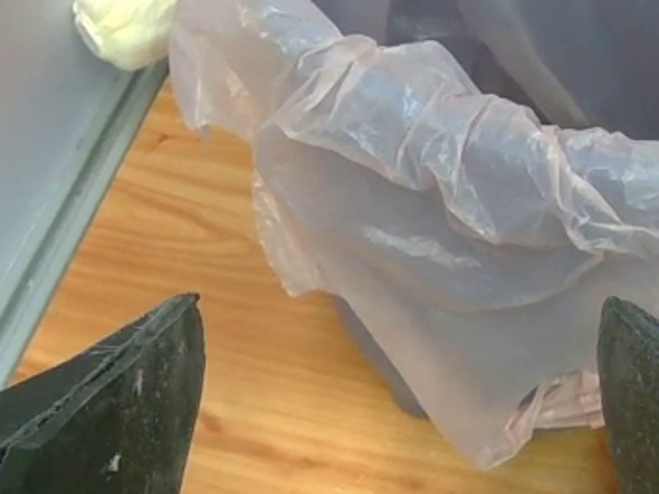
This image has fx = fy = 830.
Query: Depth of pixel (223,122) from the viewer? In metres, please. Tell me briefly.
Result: Pixel (223,122) appears at a camera distance of 0.211m.
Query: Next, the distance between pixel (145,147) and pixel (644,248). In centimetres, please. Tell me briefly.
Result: As the crow flies, pixel (145,147) to pixel (644,248) is 42.2cm.
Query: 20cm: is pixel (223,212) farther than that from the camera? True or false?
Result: True
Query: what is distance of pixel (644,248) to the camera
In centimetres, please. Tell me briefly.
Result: Pixel (644,248) sits 17.6cm from the camera.
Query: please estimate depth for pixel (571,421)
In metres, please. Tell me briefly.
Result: From where the picture was taken, pixel (571,421) is about 0.278m away.
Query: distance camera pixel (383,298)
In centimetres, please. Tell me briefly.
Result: From the lens, pixel (383,298) is about 23.0cm away.
